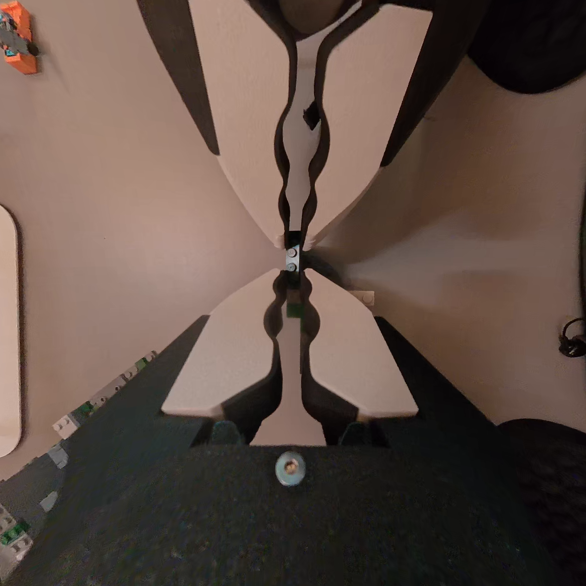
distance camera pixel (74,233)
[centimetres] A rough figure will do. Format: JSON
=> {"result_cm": 21}
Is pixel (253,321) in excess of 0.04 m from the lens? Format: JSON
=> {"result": true}
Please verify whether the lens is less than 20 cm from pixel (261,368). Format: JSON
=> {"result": true}
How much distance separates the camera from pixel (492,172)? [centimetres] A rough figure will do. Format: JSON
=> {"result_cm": 19}
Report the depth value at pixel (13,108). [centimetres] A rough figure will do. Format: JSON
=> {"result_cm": 21}
